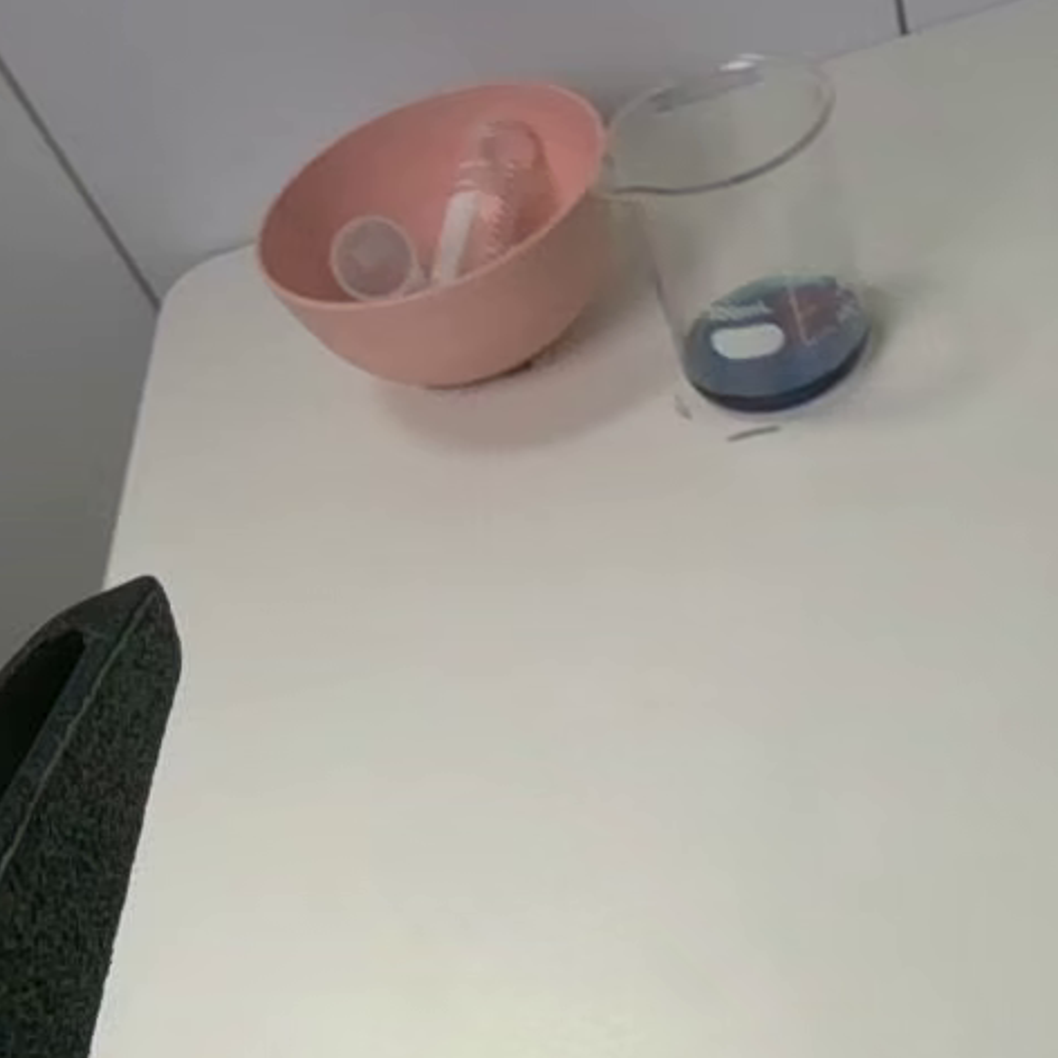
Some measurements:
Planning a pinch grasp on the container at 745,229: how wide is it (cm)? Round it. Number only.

7

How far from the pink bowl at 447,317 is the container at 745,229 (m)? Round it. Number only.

0.12

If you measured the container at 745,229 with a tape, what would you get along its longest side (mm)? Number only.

132

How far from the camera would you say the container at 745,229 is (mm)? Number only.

521

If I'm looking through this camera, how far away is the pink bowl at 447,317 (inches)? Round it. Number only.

21

